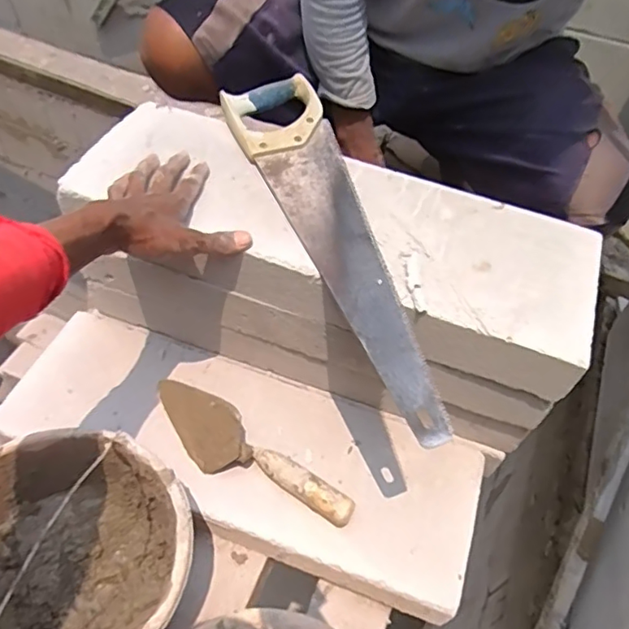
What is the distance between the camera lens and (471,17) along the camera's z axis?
73.2 centimetres

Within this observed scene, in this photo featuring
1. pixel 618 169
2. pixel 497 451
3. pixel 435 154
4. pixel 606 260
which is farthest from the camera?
pixel 606 260

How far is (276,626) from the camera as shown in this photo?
503mm

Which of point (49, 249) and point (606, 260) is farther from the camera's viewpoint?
point (606, 260)

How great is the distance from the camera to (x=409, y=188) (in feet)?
2.170

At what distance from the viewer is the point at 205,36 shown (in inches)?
29.37

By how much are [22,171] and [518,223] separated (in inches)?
91.72

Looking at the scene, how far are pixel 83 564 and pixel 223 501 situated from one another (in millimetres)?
168

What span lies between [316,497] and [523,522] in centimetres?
66.6

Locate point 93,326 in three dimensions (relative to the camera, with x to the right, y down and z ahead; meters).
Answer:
(-0.309, 0.016, 0.774)

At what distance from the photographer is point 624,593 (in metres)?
0.586

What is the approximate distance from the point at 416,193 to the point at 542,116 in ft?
0.699

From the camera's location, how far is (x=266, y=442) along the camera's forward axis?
2.284ft

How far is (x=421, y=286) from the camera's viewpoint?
0.563 metres

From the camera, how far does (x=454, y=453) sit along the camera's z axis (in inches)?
27.48

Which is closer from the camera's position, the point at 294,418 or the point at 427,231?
the point at 427,231

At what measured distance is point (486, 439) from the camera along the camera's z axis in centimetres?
70.1

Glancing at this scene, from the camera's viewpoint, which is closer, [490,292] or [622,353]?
[490,292]

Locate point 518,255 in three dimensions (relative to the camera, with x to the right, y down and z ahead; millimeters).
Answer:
(221, -64, 600)

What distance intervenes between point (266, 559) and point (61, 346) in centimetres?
38.9

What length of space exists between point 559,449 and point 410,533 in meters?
0.529

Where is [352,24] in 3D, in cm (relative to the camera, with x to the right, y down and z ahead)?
(5.2, -39.8, 76.2)

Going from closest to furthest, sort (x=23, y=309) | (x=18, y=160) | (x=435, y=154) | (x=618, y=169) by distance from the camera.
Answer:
(x=23, y=309)
(x=618, y=169)
(x=435, y=154)
(x=18, y=160)
